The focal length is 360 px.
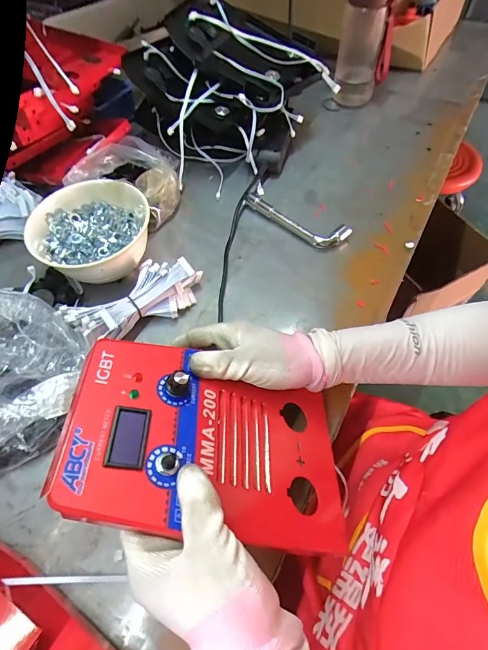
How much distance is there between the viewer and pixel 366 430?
20.34 inches

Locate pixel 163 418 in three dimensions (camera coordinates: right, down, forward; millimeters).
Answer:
(-60, 70, 271)

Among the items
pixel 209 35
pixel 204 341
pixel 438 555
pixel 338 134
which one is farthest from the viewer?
pixel 338 134

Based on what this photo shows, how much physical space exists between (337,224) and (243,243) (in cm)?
14.2

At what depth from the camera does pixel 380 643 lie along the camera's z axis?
0.761 feet

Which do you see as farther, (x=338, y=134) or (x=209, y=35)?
(x=338, y=134)

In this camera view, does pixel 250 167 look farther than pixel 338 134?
No

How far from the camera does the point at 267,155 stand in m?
0.59

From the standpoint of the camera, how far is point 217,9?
58.8 centimetres

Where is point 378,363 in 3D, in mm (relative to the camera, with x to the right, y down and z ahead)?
(125, 36, 339)

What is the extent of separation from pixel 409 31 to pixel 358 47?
0.10 m

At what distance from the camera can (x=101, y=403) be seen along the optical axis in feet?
0.86

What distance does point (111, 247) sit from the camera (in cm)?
47.5

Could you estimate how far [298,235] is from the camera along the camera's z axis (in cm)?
52.2

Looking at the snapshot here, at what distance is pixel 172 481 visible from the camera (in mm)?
245

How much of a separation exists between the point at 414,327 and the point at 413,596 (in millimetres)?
211

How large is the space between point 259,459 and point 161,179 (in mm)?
413

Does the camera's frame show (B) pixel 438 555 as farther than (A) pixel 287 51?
No

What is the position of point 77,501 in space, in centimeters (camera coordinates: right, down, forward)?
(-10.0, 10.6, 21.8)

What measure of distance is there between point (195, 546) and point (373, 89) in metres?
0.78

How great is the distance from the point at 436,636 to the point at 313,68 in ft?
2.31

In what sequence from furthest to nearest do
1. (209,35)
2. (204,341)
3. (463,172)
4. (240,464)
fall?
1. (463,172)
2. (209,35)
3. (204,341)
4. (240,464)

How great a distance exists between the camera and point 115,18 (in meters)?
1.00
